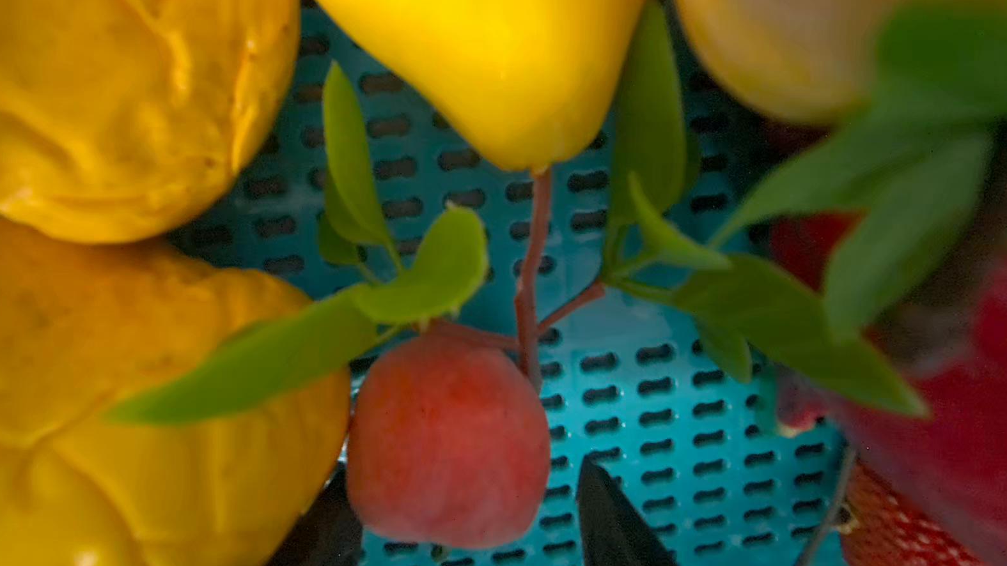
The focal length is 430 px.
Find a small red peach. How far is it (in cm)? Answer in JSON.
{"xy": [447, 409], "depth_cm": 7.4}
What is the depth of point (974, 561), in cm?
9.2
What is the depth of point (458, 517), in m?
0.073
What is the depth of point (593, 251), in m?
0.108
